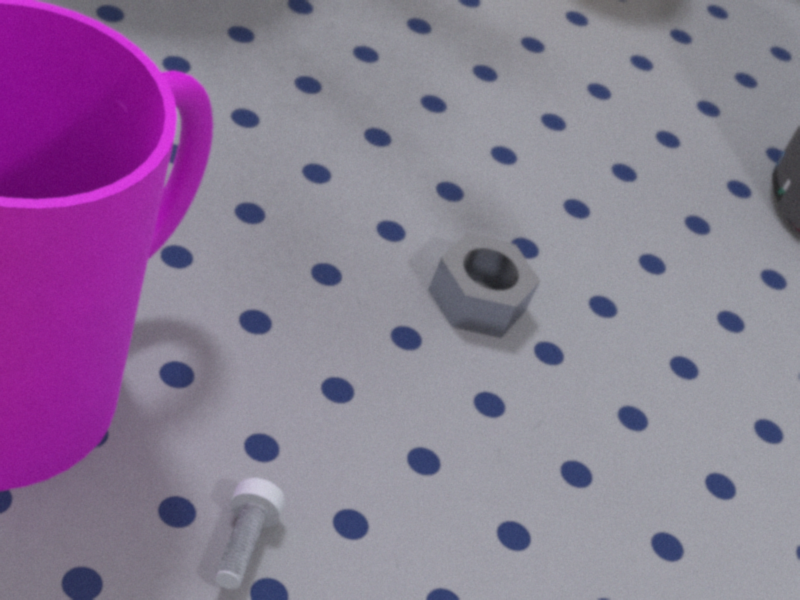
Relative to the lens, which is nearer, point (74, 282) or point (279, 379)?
point (74, 282)

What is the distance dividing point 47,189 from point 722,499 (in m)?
0.24

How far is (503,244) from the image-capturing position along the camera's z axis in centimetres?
53.4

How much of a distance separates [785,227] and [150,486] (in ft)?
1.01

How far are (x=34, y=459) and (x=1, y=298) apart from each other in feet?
0.23

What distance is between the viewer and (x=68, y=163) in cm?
43.4

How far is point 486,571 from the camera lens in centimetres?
45.3

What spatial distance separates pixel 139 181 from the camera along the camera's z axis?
0.36 m

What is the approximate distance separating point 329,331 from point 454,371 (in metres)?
0.04

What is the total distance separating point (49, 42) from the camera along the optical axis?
1.332 ft

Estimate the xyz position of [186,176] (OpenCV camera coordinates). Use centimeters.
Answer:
(-6.6, -3.8, 45.5)

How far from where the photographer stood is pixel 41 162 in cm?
43.7

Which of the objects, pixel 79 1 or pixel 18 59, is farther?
pixel 79 1

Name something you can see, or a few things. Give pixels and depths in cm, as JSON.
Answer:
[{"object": "bolt", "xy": [252, 516], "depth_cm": 43.0}]

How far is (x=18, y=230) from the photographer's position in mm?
351

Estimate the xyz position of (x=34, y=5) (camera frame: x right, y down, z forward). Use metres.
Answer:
(-0.099, -0.080, 0.399)

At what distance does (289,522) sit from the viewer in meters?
0.45

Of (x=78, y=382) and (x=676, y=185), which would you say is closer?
(x=78, y=382)
